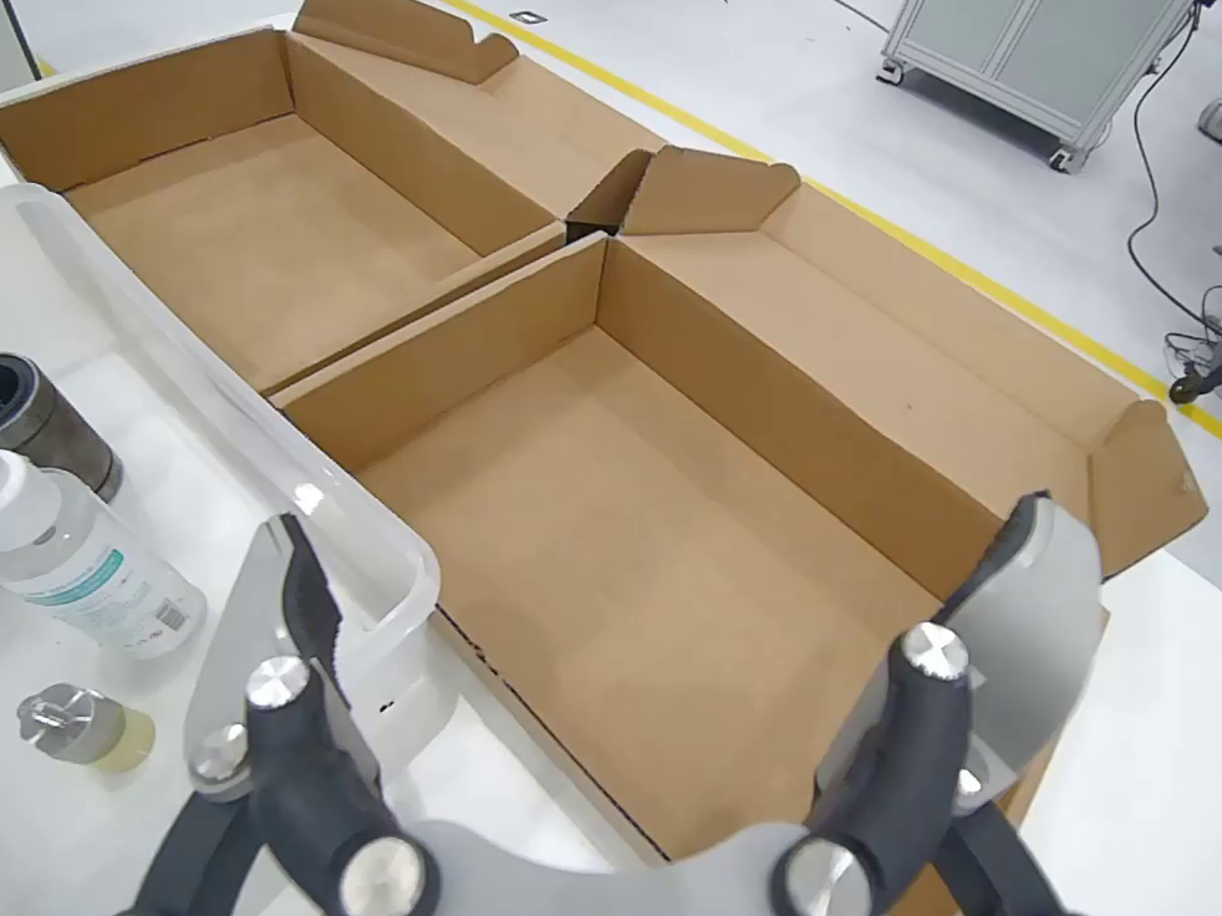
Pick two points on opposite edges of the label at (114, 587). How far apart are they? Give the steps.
Physical span ≈ 3.5 cm
Edges: (80, 629), (145, 552)
Apparent span = sqrt((145 - 80)^2 + (629 - 552)^2) = 101 px
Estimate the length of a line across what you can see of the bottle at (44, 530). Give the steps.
Physical span ≈ 4.0 cm
Edges: (8, 589), (77, 479)
Apparent span = sqrt((77 - 8)^2 + (589 - 479)^2) = 130 px
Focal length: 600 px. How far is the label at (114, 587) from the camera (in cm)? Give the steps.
Depth = focal length * physical span / apparent span = 600 * 3.5 / 101 = 20.8 cm
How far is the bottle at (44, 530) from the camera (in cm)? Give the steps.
Depth = focal length * physical span / apparent span = 600 * 4.0 / 130 = 18.5 cm
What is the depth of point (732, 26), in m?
2.688
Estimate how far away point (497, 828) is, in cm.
24.2
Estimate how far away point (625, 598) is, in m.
0.302
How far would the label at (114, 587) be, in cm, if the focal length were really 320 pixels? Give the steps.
Depth = focal length * physical span / apparent span = 320 * 3.5 / 101 = 11.1 cm
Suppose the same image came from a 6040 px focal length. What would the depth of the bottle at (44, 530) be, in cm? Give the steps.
Depth = focal length * physical span / apparent span = 6040 * 4.0 / 130 = 185.8 cm
